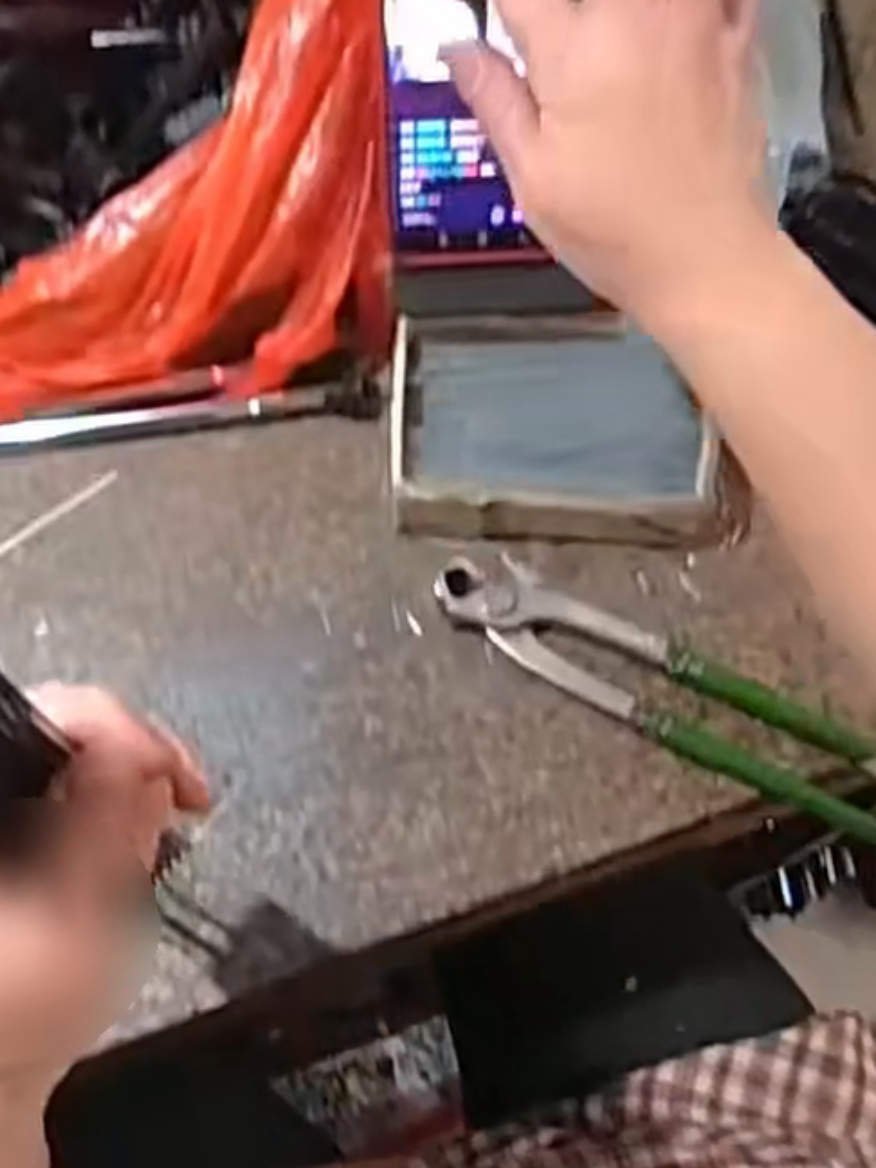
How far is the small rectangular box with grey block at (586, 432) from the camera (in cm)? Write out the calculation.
Edge pixels: (390, 445), (722, 445)
Actual size ~ 13.5 cm
Size in pixels = 722 - 390 = 332 px
Focal length ~ 1210 px
Distance from the camera = focal length * actual size / size in pixels = 1210 * 13.5 / 332 = 49.2 cm
